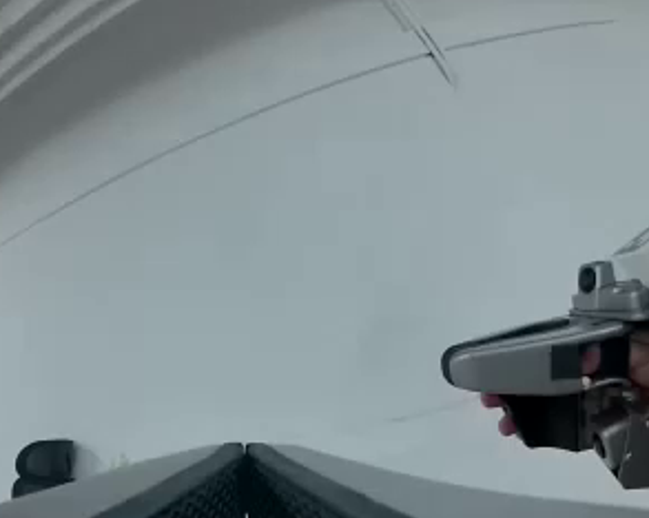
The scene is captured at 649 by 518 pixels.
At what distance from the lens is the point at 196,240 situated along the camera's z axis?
105.5 cm

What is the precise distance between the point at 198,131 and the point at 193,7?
79.2 cm

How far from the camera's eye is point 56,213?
118.7 centimetres

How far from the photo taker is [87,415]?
3.145 ft

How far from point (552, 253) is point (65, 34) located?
1906mm

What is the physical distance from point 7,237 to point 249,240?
4.405 ft

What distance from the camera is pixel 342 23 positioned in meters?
1.206

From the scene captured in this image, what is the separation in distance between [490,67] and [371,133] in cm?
51.0

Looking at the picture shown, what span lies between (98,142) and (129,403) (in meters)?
1.136

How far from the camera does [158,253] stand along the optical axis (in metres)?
1.063

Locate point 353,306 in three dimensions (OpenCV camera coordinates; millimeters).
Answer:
(82, 133, 941)

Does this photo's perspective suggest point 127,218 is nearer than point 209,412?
No

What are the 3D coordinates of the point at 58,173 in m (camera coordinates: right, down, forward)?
(-1.219, -0.430, 1.238)

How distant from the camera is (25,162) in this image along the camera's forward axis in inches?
51.37

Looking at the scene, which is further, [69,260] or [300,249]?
[69,260]

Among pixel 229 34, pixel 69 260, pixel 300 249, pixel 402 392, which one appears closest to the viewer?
pixel 402 392

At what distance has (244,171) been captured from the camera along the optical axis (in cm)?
109.1

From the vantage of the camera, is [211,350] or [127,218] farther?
[127,218]

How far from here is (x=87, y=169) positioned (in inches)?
47.73

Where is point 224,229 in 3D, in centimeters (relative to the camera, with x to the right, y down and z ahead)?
(-32.0, -10.0, 104.9)

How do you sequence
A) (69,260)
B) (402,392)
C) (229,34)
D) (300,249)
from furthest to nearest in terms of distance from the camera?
(229,34) → (69,260) → (300,249) → (402,392)

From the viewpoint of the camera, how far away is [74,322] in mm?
1051

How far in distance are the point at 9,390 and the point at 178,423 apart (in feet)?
3.151
